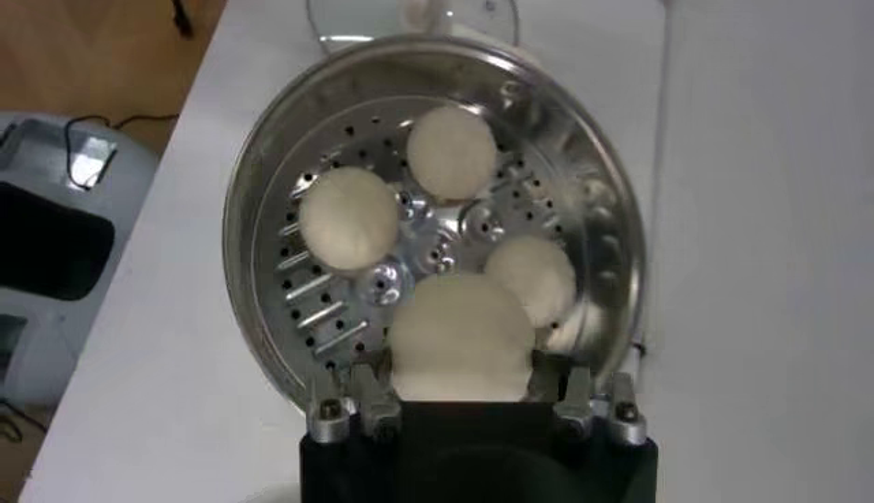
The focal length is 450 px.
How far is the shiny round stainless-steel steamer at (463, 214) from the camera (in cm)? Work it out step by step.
True size ≈ 28.7 cm
Endpoints: (225, 228), (635, 205)
Size in pixels = √((635 - 225)² + (228 - 205)²) = 411 px
Distance = focal length × true size / size in pixels = 450 × 28.7 / 411 = 31.4 cm
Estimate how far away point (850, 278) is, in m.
0.651
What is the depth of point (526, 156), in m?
0.382
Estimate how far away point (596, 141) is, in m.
0.341
